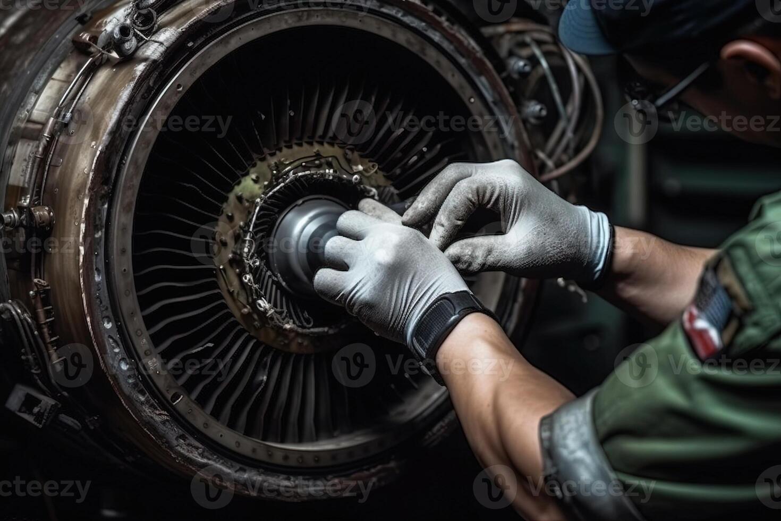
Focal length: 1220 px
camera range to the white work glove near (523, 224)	44.2 inches
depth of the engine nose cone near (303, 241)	45.7 inches
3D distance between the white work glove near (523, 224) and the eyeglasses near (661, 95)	7.0 inches
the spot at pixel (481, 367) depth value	38.7 inches
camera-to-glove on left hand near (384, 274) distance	41.7 inches
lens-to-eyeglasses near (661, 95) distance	40.5 inches
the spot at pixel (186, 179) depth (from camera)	46.2 inches
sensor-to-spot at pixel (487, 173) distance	44.0 inches
